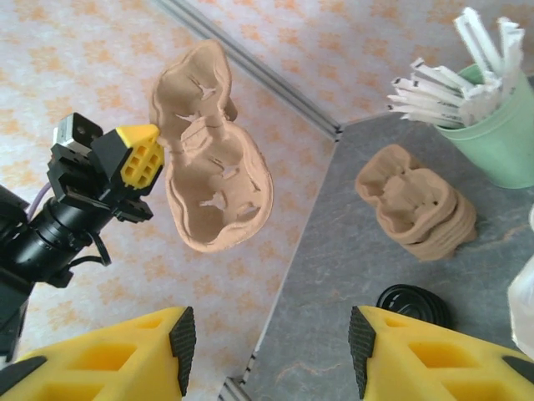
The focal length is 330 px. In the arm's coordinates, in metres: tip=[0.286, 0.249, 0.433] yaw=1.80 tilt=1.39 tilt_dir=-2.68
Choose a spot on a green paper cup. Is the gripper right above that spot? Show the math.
Green paper cup: pixel (497, 144)
Where the gripper would land: right of the picture
Error right in the picture ≈ 0.075 m (measured in the arm's xy plane; from this camera angle, the point appears left of the landing spot)
Error up in the picture ≈ 0.295 m
Picture right, in the arm's axes = (cos(yaw), sin(yaw)) = (cos(1.80), sin(1.80)) = (-0.227, 0.974)
Picture up, in the arm's axes = (-sin(yaw), cos(yaw)) = (-0.974, -0.227)
Move = error right · picture right + error up · picture up = 0.075 · (-0.227, 0.974) + 0.295 · (-0.974, -0.227) = (-0.304, 0.006) m
New position = tip + move = (0.286, 0.249) + (-0.304, 0.006) = (-0.018, 0.255) m
Length of the move = √((-0.304)² + 0.006²) = 0.304 m
Lined up (within 0.02 m)? 0.304 ≥ 0.02, so no
